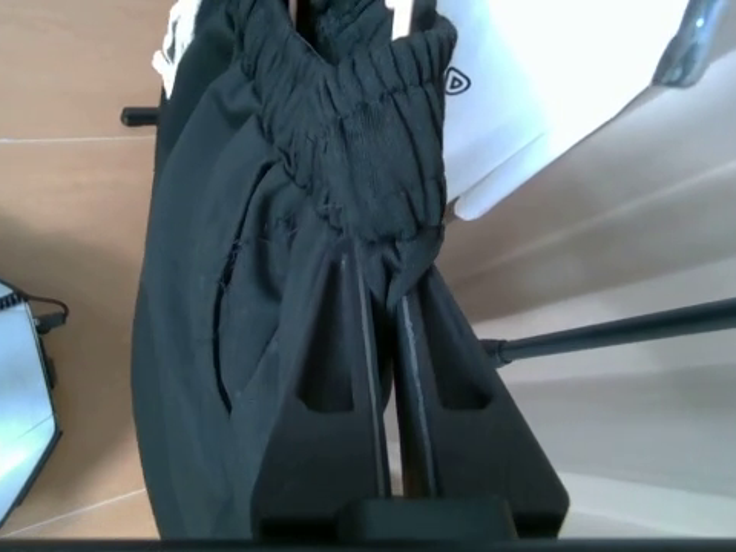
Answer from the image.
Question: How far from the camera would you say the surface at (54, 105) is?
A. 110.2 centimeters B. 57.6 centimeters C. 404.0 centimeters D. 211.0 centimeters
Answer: A. 110.2 centimeters

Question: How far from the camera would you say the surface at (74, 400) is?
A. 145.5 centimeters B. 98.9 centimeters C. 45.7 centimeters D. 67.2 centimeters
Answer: B. 98.9 centimeters

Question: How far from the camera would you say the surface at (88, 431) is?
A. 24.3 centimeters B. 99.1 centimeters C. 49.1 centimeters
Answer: B. 99.1 centimeters

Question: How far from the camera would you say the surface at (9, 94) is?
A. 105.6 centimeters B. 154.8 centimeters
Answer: A. 105.6 centimeters

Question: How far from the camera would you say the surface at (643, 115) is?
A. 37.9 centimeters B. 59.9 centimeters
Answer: B. 59.9 centimeters

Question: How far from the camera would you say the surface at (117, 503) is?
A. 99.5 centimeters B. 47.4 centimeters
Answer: A. 99.5 centimeters

